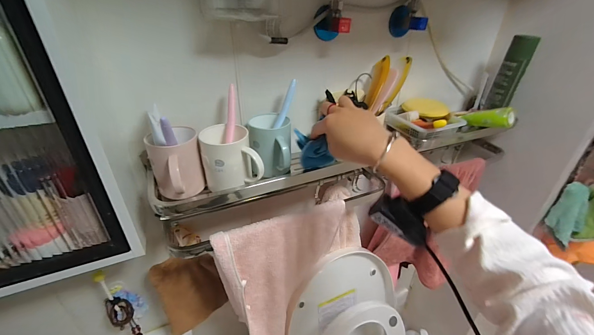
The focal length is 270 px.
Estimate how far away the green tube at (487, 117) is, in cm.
61.4
